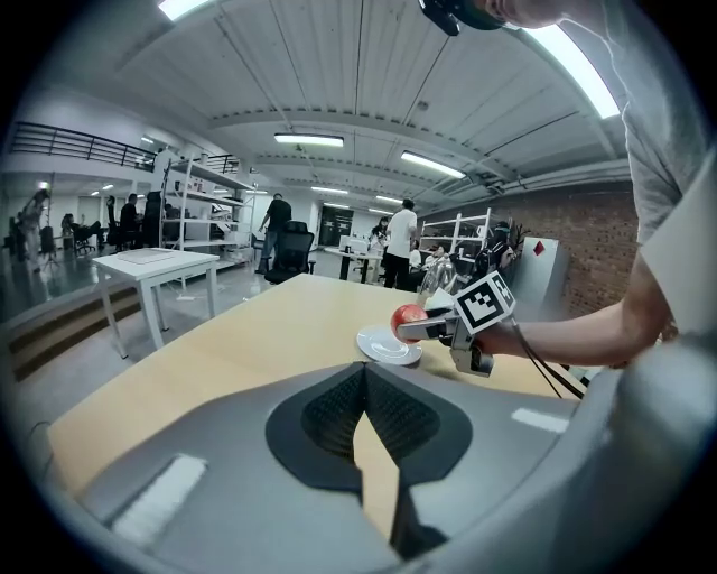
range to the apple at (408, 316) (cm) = 31.4
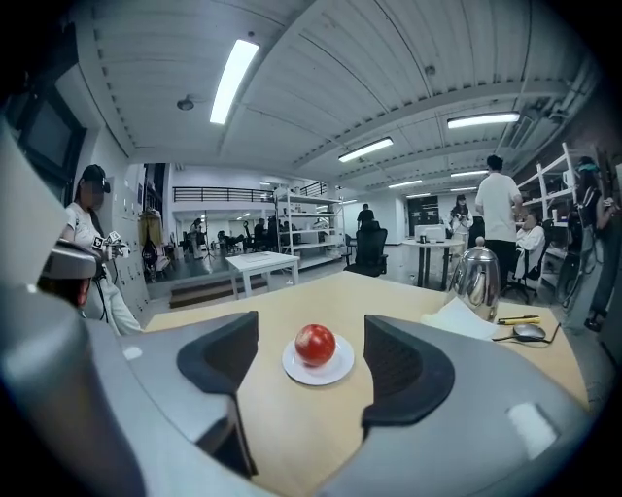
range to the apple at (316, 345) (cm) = 22.9
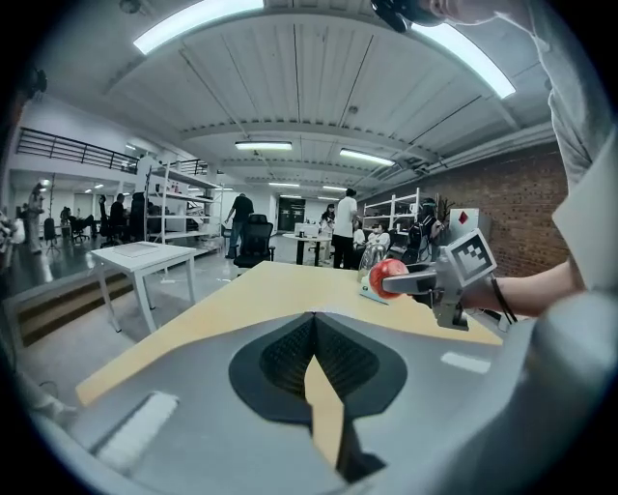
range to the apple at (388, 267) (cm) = 25.0
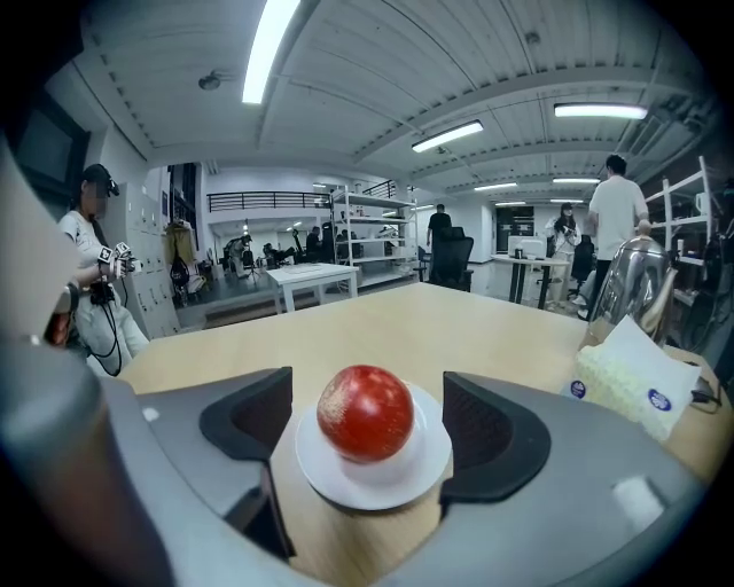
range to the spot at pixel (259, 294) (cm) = 267.7
